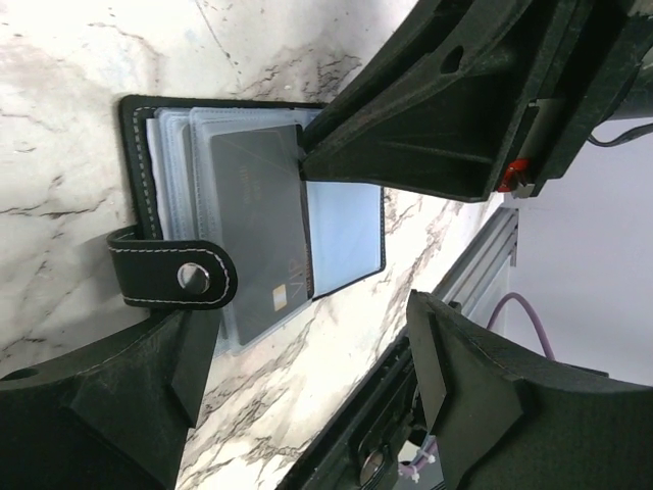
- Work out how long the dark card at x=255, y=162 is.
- around 3.3in
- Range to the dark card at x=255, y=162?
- around 6.2in
